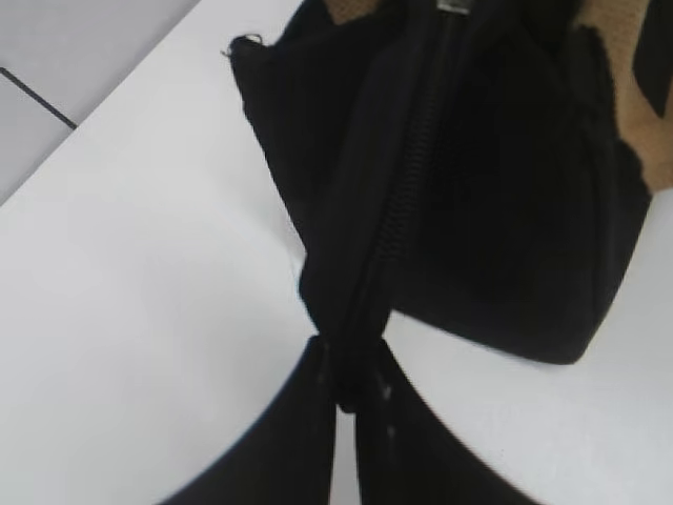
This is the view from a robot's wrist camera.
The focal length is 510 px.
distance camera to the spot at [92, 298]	33.8 cm
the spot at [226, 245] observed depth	32.5 cm
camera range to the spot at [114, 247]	34.7 cm
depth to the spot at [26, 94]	35.2 cm
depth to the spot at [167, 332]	31.6 cm
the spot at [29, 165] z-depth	37.9 cm
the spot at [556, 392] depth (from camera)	25.0 cm
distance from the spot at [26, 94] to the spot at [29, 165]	5.4 cm
